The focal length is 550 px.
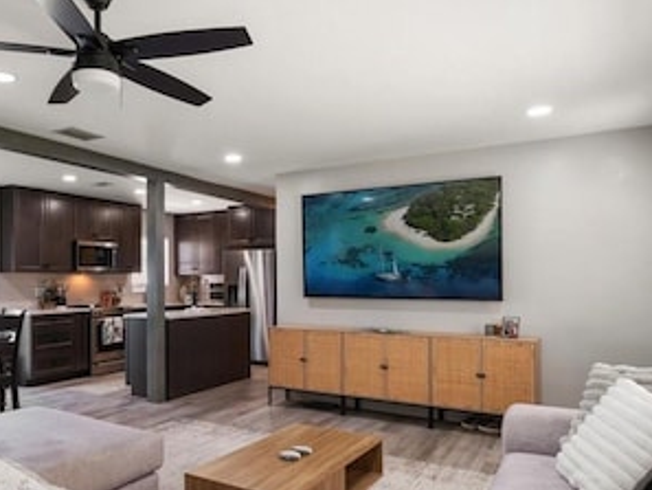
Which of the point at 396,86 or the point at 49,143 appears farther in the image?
the point at 49,143

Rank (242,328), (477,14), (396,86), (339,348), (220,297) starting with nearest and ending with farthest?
(477,14) → (396,86) → (339,348) → (242,328) → (220,297)

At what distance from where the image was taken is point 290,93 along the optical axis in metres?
3.57

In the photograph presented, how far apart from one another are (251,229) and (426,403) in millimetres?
4035

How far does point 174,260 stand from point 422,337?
5.10 m

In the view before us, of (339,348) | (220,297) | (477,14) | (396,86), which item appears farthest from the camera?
(220,297)

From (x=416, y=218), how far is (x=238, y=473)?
3407mm

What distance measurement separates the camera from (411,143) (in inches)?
197

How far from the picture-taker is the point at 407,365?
16.0ft

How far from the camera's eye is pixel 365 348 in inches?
199

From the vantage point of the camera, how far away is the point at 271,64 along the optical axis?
10.2 feet

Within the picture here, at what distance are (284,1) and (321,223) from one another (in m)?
3.35

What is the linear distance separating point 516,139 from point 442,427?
251 centimetres

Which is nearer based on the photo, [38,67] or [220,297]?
[38,67]

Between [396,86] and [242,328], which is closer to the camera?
[396,86]

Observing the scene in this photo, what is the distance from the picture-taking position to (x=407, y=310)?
5.40 m

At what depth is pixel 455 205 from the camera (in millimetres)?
5192

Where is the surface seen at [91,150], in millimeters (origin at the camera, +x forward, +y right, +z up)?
(4669, -2129, 834)

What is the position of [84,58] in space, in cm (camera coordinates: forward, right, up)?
(215, -100, 75)

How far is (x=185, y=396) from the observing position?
5.65 m

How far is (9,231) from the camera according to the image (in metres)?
6.18

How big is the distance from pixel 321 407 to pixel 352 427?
2.36ft

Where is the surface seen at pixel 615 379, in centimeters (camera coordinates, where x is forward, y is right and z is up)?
(260, 122, -60)
